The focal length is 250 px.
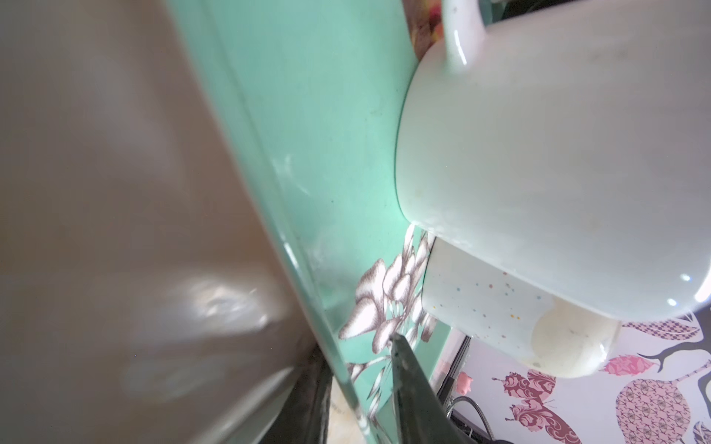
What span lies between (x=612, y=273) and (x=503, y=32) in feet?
0.232

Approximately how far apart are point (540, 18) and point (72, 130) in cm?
10.3

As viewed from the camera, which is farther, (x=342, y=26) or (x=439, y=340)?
(x=439, y=340)

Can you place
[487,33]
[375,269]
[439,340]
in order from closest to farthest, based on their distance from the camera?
[487,33] → [375,269] → [439,340]

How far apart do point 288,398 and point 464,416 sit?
32.48 inches

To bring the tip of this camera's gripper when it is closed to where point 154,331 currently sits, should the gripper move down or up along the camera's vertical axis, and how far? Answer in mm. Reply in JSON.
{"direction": "up", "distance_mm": 31}

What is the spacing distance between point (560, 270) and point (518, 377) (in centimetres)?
70.8

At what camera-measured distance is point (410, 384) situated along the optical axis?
0.071 m

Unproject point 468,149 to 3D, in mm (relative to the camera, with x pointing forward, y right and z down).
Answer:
(76, 33, -18)

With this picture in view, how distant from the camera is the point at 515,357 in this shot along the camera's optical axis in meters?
0.128

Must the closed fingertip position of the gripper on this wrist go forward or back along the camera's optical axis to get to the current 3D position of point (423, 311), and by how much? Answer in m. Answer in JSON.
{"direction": "forward", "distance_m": 0.075}

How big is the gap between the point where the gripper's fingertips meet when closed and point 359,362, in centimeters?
1.9

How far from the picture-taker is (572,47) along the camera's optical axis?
61 mm

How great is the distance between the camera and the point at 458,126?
77 millimetres

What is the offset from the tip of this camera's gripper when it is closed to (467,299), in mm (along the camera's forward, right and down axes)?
(44, 61, -5)

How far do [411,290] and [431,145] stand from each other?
0.086 m

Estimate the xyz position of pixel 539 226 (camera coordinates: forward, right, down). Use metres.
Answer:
(0.071, 0.051, 0.004)

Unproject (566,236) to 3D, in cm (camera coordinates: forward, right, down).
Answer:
(6.8, 5.7, 0.7)

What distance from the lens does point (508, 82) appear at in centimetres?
6.8

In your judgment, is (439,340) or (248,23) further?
(439,340)

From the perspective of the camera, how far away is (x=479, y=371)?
2.120ft

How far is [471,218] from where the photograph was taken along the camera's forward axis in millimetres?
84

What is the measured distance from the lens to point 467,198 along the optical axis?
0.268 ft

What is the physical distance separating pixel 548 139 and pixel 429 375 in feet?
0.589

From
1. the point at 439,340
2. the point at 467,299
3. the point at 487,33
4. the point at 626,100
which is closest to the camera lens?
the point at 626,100

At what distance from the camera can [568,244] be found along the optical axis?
0.068m

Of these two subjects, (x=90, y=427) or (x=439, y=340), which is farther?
(x=439, y=340)
